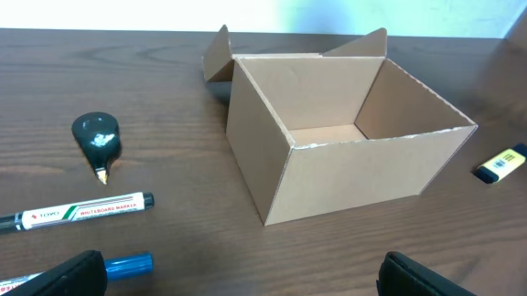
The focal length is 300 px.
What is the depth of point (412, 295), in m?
0.078
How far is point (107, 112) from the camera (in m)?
0.360
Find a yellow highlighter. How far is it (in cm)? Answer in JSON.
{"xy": [509, 159], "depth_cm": 38.0}
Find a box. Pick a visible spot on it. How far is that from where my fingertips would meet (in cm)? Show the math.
Where the fingertips would meet: at (237, 268), depth ≈ 9.5 cm
Box: at (344, 133), depth ≈ 39.9 cm
Forward = object depth - fingertip depth = 39.9 - 9.5 = 30.4 cm
Right of the fingertips ≈ 14.1 cm
Down from the fingertips ≈ -7.3 cm
Straight-line distance = √(forward² + right² + down²) = √(30.4² + 14.1² + (-7.3)²) = 34.3 cm
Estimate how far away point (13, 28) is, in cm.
48.2
